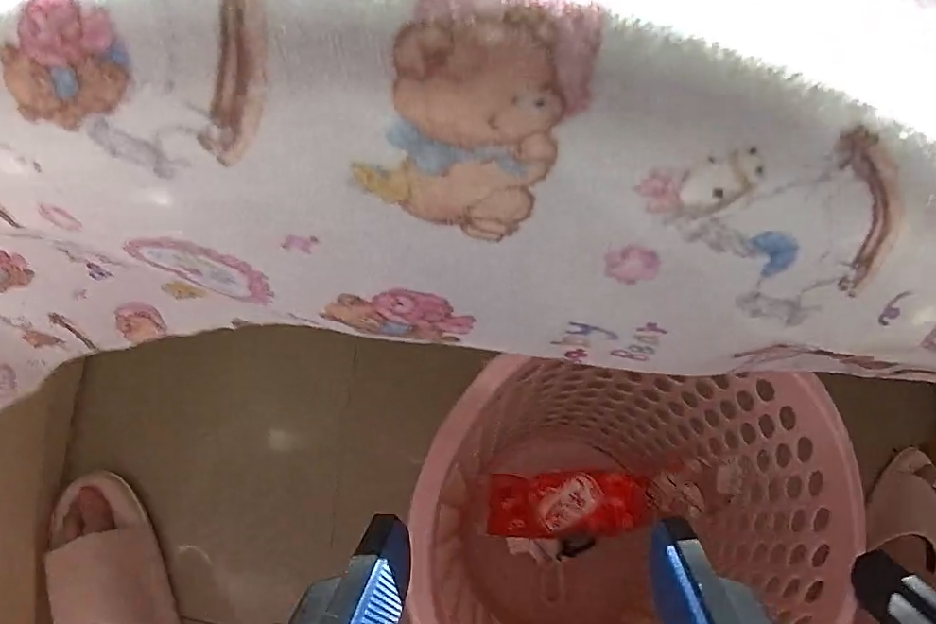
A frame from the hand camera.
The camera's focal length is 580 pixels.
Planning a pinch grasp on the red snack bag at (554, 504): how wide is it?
The breadth of the red snack bag at (554, 504) is about 0.052 m.
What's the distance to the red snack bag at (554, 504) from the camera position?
Relative to the camera, the red snack bag at (554, 504) sits at a depth of 0.442 m.
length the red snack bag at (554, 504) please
Taking its longest dimension, the red snack bag at (554, 504) measures about 0.129 m.
